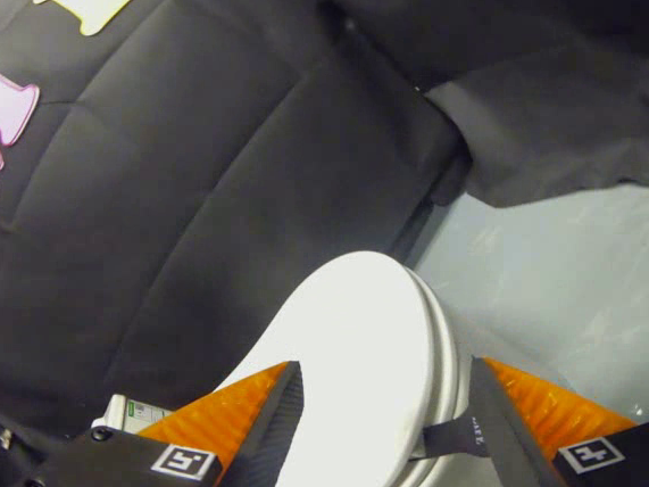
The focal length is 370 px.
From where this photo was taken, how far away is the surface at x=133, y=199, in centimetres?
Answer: Close to 64.4 cm.
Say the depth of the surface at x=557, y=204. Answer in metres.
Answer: It's about 0.641 m away.
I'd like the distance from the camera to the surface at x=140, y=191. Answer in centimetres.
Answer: Estimated at 64.3 cm.
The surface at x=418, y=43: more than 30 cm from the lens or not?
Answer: Yes
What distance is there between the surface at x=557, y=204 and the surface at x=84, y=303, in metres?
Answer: About 1.024 m.
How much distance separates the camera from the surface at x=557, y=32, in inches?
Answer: Looks like 16.9 in.
